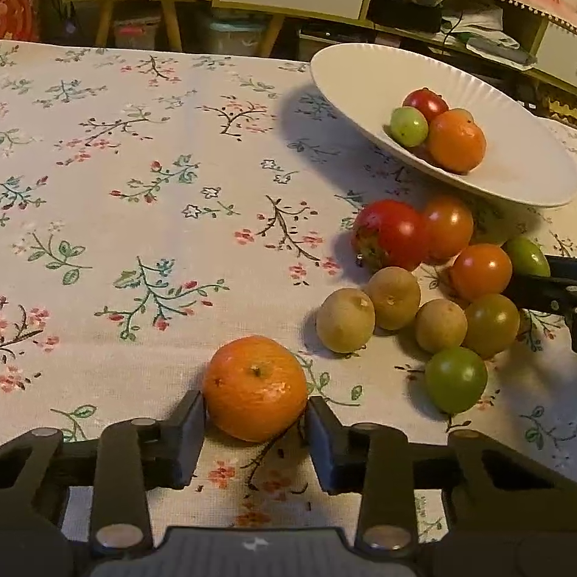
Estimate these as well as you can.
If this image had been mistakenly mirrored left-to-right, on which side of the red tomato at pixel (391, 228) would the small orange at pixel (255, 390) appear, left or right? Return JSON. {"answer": "right"}
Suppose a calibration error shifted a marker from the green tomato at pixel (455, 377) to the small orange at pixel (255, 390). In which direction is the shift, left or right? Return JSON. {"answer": "left"}
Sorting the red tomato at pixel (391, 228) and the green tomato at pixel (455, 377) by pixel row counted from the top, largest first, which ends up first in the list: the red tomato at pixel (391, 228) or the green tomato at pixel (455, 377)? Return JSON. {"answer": "the green tomato"}
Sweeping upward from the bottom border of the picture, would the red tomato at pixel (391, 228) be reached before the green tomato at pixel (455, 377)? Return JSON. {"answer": "no"}
